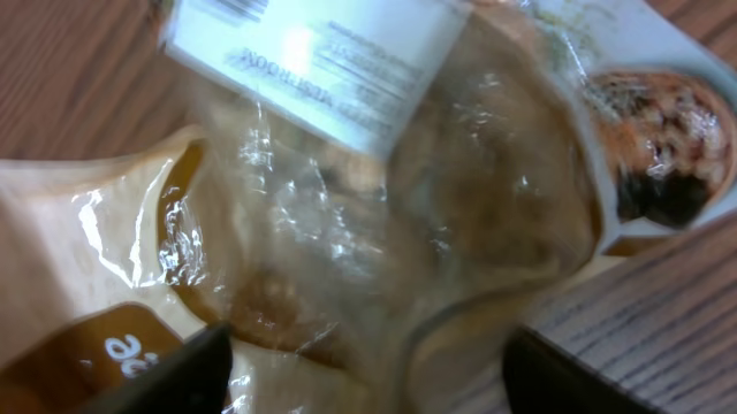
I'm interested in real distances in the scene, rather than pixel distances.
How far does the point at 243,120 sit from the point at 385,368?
10.4 cm

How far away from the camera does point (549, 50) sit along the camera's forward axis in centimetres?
11.3

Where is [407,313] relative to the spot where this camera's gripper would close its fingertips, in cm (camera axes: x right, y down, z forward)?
(1.5, 0.2, 3.3)

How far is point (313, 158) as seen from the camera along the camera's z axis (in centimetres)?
13.1

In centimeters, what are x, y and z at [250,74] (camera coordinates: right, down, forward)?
(-4.1, -4.7, 13.3)

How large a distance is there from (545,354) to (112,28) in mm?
182

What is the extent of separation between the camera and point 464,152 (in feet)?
0.393

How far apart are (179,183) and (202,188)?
0.010 meters

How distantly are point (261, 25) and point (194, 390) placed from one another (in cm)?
11.5

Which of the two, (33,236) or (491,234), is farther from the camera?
(33,236)

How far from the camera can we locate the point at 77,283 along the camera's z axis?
6.36 inches

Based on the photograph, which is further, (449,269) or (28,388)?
(28,388)

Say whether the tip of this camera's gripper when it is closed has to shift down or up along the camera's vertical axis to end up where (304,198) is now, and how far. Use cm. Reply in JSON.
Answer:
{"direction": "up", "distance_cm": 3.7}

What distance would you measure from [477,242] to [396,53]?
0.219ft

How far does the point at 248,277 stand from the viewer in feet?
0.458

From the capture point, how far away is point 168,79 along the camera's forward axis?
0.465ft

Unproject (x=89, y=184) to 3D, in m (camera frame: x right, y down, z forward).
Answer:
(-0.115, -0.009, 0.155)

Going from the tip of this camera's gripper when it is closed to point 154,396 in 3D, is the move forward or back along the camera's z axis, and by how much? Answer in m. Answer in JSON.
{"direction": "back", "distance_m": 0.033}

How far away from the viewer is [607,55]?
0.110 m

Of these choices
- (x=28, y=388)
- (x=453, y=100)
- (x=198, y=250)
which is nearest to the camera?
(x=453, y=100)

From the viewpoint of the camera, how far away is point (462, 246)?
12.2 cm

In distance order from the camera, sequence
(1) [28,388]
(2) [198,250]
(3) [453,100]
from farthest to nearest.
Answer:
(1) [28,388] > (2) [198,250] > (3) [453,100]

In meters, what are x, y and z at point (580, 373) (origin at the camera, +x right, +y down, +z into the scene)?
(0.039, 0.030, 0.066)

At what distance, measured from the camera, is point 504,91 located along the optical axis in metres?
0.115

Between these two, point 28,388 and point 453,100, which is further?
point 28,388

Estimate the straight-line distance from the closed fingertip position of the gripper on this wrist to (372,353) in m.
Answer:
0.043

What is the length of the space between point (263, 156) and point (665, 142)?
128 mm
